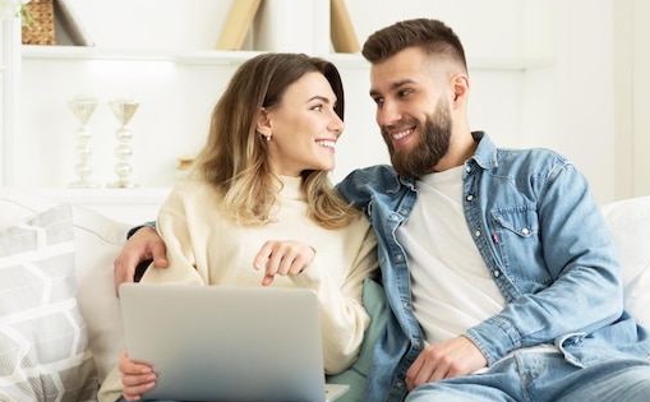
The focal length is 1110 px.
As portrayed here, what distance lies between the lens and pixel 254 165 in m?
2.51

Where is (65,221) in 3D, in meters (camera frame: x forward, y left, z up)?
(2.36, 0.55, -0.04)

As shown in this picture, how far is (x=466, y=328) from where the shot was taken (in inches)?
88.9

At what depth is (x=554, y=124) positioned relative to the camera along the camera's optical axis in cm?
413

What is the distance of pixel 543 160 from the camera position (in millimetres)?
2433

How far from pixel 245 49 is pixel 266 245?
2.30 m

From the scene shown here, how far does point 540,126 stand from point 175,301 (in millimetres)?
2629

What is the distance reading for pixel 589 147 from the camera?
13.6 feet

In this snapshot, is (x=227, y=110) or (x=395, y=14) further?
(x=395, y=14)

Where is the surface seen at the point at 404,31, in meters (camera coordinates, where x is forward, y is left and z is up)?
(2.61, -0.19, 0.40)

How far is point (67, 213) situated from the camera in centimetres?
238

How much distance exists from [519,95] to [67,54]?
1.77m

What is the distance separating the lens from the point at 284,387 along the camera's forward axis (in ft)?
6.63

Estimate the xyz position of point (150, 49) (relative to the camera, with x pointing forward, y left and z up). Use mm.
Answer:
(4083, 640, 556)

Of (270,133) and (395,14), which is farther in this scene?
(395,14)

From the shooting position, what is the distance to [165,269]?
2330 mm

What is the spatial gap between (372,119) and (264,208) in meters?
1.97

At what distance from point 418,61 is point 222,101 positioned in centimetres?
47

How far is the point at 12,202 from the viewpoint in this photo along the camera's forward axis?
8.08 feet

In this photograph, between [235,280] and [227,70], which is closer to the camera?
[235,280]

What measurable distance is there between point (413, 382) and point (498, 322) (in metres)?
0.21
